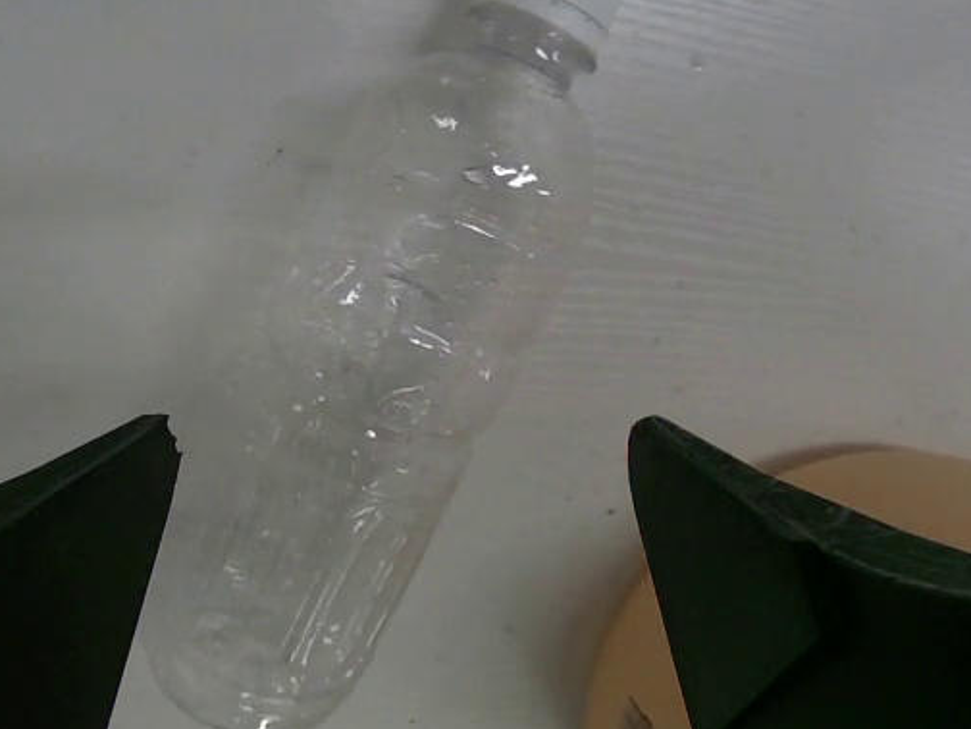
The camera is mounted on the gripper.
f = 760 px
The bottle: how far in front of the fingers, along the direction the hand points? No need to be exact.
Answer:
~6 cm
